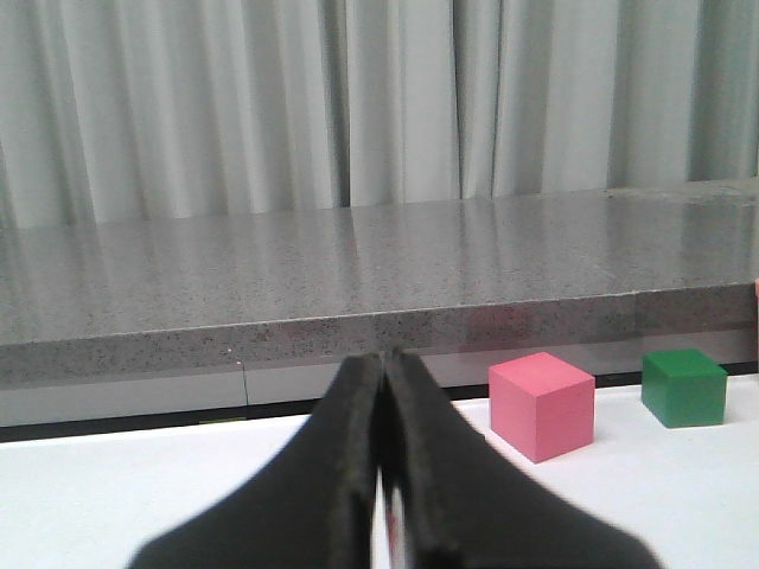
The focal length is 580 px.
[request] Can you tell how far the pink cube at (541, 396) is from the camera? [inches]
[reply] Roughly 17.5 in.
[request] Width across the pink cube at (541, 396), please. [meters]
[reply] Looks like 0.083 m.
